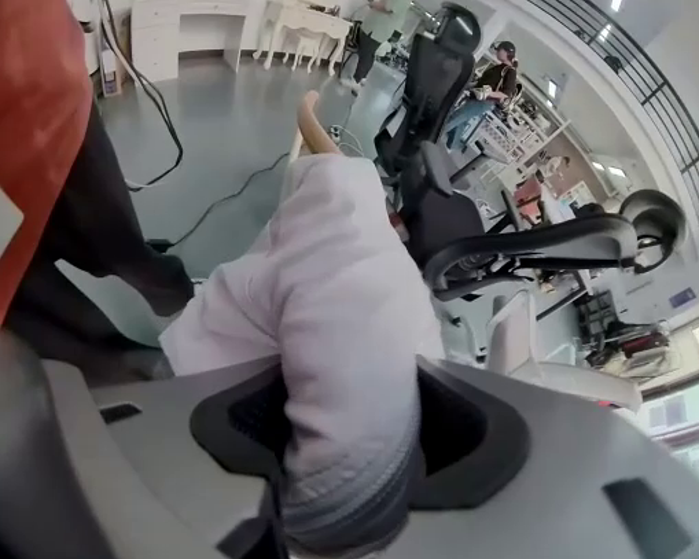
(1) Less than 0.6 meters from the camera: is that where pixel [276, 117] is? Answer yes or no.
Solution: No.
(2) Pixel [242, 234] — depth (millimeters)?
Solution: It's roughly 1003 millimeters from the lens.
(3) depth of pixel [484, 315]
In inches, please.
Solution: 59.5 inches.
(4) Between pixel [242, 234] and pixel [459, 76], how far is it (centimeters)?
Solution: 121.7 centimeters
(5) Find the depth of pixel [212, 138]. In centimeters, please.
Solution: About 113.2 centimeters.
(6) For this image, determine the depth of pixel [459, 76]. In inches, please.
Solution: 19.5 inches, roughly.
